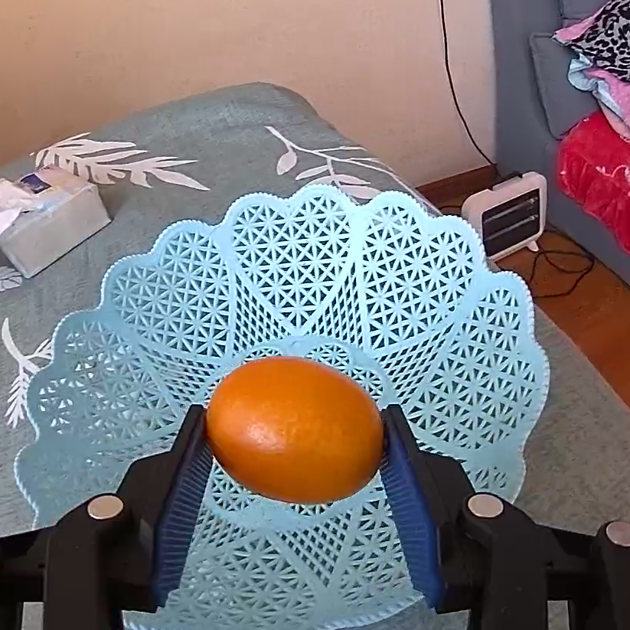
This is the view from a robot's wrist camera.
Q1. is there a smooth oval orange fruit here
Answer yes or no.
A1. yes

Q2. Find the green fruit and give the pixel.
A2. not in the image

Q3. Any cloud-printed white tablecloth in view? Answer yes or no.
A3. no

Q4. Point to a pale blue lattice plastic basket, then give the depth in m.
A4. 142,350, 0.240 metres

